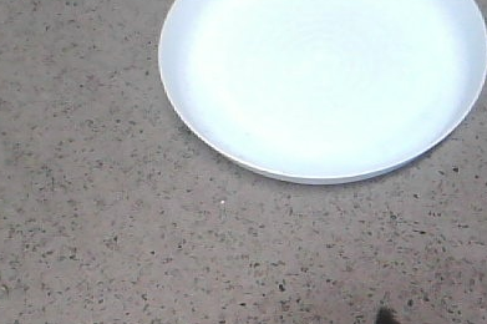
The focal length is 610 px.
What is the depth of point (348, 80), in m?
0.35
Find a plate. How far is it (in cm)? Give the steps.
Location: (320, 72)
Opposite edges: (161, 72), (486, 72)
Apparent size = 486 - 161 = 325 px
Actual size: about 17.8 cm
Depth = focal length * actual size / apparent size = 610 * 17.8 / 325 = 33.4 cm
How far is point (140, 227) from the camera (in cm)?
31.6
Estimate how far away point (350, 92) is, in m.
0.35
